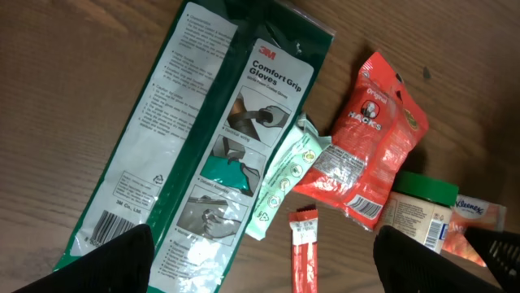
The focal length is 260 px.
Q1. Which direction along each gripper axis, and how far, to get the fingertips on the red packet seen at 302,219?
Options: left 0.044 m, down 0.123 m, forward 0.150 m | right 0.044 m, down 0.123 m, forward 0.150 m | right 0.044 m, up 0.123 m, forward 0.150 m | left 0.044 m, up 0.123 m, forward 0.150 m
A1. right 0.044 m, down 0.123 m, forward 0.150 m

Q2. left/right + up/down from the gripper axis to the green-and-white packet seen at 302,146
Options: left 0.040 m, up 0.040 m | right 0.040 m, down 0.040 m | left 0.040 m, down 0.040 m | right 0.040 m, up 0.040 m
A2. right 0.040 m, down 0.040 m

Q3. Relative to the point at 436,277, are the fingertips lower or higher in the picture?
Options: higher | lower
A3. higher

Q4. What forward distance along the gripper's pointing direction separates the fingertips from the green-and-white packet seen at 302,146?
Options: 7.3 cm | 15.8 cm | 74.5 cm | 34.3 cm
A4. 15.8 cm

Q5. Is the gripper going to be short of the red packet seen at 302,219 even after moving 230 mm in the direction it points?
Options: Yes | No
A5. No

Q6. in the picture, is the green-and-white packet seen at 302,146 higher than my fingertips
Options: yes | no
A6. yes

